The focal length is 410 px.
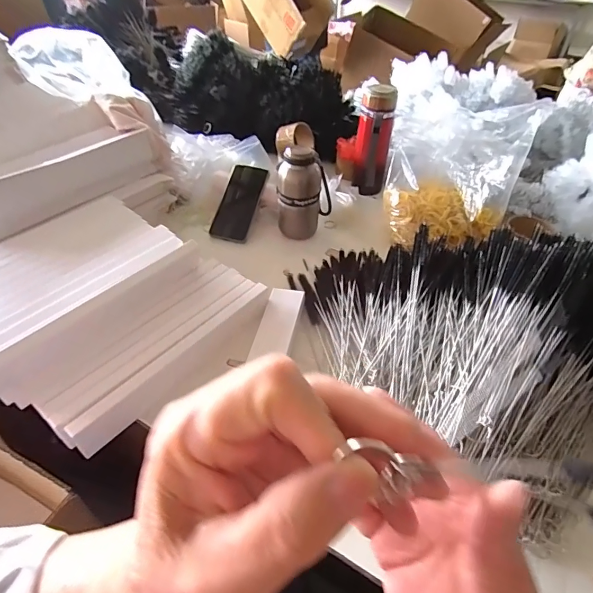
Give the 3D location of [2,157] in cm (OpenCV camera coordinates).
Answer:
(-47.6, -22.5, 65.8)

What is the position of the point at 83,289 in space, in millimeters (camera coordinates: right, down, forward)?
(-269, -8, 512)

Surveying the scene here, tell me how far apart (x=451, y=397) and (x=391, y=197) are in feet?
1.390

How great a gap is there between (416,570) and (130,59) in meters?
1.259

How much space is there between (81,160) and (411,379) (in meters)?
0.601

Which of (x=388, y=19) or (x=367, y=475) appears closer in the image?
(x=367, y=475)

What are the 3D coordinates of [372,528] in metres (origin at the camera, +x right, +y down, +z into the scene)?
(0.045, 0.137, 0.239)

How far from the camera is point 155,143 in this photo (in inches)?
29.92

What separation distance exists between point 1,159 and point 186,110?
0.471m

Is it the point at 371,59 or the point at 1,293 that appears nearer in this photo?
the point at 1,293

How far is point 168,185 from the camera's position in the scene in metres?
0.739

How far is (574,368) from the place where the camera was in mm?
454

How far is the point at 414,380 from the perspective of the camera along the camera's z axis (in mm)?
477

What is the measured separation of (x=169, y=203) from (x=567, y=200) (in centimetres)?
73.1

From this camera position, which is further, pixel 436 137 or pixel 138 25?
pixel 138 25

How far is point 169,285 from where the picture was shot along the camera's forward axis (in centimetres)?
58.5

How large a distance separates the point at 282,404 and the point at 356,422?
3.0cm

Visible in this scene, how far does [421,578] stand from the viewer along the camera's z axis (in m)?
0.215

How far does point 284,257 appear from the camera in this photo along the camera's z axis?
0.732m

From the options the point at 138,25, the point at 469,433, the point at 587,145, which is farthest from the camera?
the point at 138,25

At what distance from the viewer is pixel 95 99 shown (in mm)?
762

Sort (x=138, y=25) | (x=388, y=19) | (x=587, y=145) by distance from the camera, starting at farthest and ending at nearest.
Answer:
1. (x=388, y=19)
2. (x=138, y=25)
3. (x=587, y=145)

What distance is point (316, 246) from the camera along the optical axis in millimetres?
749
